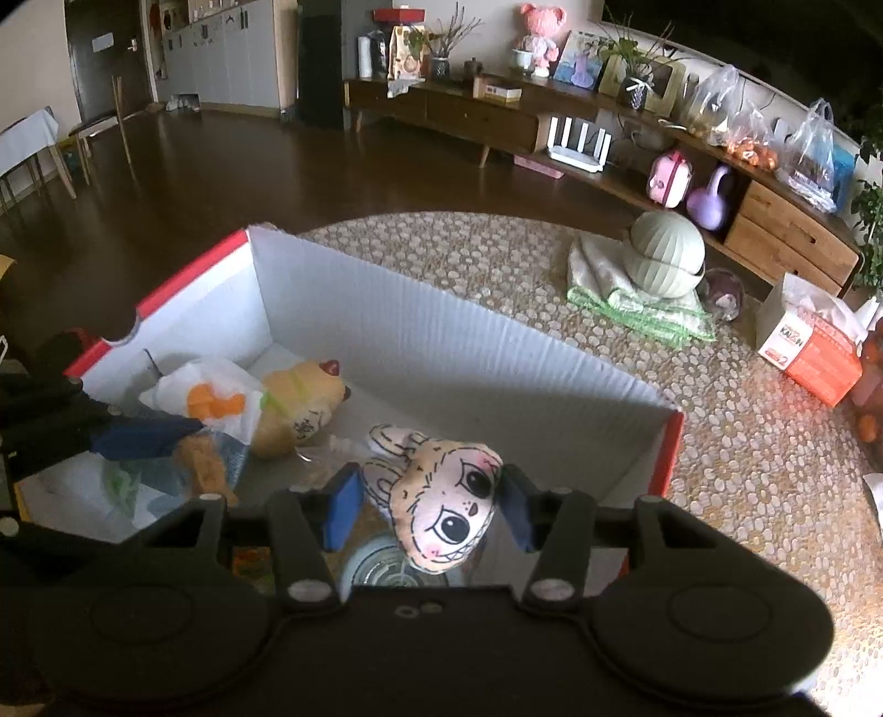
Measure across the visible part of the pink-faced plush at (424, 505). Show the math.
Physical size ~ 4.2 cm
Endpoints: (412, 564), (438, 439)
Size in pixels = sqrt((438 - 412)**2 + (564 - 439)**2) = 128 px
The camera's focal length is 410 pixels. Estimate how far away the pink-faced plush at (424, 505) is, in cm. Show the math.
Distance from the camera = focal length * physical size / size in pixels = 410 * 4.2 / 128 = 13.5 cm
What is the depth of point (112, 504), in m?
0.18
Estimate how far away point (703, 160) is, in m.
1.13
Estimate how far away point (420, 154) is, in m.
1.87
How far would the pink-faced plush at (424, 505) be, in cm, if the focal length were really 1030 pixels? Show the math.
Distance from the camera = focal length * physical size / size in pixels = 1030 * 4.2 / 128 = 33.8 cm
